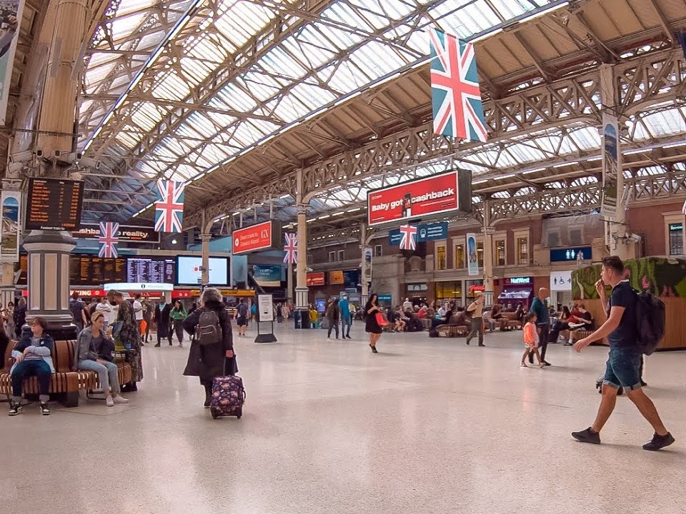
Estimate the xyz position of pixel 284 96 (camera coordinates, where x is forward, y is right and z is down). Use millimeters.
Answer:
(23231, -2097, -5825)

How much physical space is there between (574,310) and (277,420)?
1189cm

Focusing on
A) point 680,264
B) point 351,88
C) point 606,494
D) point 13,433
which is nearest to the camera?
point 606,494

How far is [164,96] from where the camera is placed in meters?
26.3

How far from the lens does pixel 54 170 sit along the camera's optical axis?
10.2 m

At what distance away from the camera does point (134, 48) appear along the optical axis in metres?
17.7

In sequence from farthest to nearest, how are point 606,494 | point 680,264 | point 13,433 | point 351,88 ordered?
point 351,88
point 680,264
point 13,433
point 606,494

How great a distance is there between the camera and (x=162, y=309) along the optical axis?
20648 mm

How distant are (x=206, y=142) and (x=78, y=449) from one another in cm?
2202

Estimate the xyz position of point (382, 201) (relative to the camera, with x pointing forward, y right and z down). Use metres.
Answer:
(20.04, 1.26, -1.75)

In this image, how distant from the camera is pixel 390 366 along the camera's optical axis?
12.3 metres

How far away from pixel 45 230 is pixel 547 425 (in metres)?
7.87

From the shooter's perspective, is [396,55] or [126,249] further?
[126,249]

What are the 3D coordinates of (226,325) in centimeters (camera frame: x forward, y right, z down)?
(773, -139, 82)

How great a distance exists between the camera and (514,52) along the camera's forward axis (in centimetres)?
1789

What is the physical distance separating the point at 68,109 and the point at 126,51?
5076mm

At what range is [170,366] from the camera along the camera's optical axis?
43.0 ft

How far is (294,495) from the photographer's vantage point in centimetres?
413

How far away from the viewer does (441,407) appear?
290 inches

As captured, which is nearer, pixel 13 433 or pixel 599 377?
pixel 13 433

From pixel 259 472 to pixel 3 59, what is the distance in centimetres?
758

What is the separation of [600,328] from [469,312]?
499 inches

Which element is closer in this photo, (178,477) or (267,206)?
(178,477)
